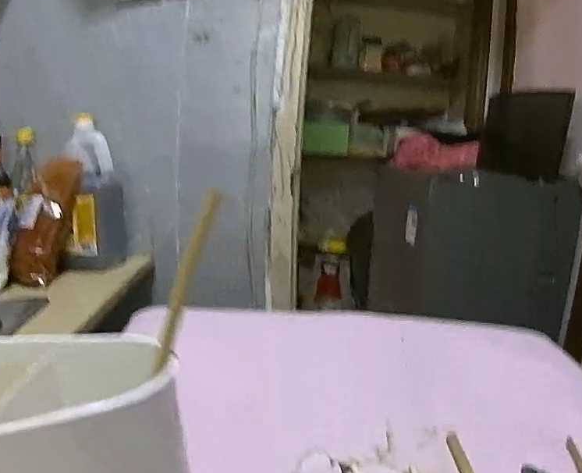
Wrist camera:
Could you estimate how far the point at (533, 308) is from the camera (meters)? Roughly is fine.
1.27 m
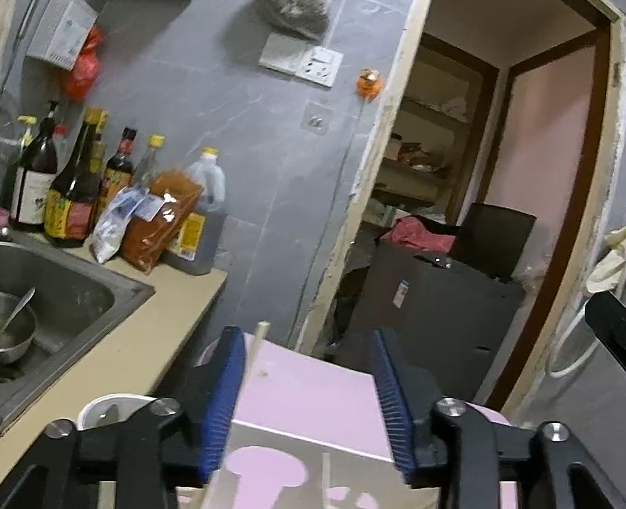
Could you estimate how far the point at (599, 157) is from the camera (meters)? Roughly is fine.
0.86 m
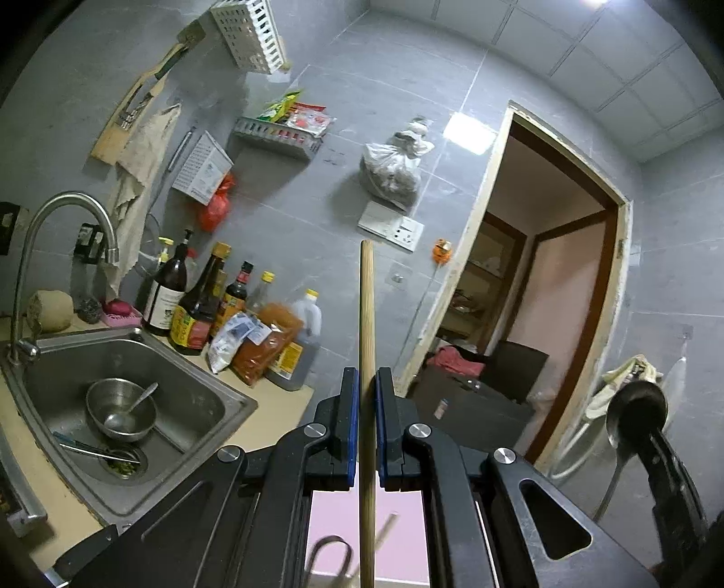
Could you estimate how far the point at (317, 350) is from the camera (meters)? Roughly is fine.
0.70 m
